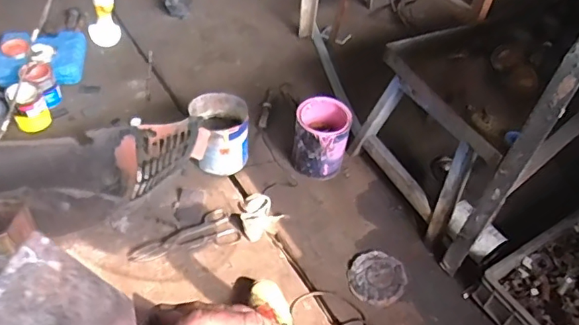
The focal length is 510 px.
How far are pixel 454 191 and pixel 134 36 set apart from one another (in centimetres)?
128.2

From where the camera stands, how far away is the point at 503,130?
3.880 feet

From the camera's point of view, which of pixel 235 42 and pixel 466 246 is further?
pixel 235 42

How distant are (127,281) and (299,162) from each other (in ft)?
1.91

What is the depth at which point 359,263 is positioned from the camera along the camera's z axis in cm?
133.5

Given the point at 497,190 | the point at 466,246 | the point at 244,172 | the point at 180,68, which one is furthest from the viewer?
the point at 180,68

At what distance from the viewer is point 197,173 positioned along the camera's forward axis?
1.52 metres

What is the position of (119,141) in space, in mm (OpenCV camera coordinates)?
(-467, -58, 1409)

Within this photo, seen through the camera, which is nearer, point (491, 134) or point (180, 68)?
point (491, 134)

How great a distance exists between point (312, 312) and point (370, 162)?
50.0cm

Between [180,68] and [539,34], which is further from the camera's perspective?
[180,68]

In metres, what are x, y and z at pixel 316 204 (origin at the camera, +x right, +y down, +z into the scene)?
(0.078, 0.121, 1.469)

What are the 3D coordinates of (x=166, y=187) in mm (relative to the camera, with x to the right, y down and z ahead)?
(-350, 72, 1459)

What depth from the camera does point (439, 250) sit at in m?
1.38

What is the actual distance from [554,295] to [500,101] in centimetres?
49.5

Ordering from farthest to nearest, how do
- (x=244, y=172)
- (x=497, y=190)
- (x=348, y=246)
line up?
(x=244, y=172), (x=348, y=246), (x=497, y=190)

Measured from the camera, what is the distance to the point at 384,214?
56.83 inches

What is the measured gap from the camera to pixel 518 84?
1.31 meters

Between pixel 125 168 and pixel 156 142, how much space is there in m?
0.11

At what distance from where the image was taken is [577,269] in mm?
1268

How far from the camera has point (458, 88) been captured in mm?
1320

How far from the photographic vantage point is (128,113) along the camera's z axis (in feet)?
5.55

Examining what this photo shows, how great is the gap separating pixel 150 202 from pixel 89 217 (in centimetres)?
19.8
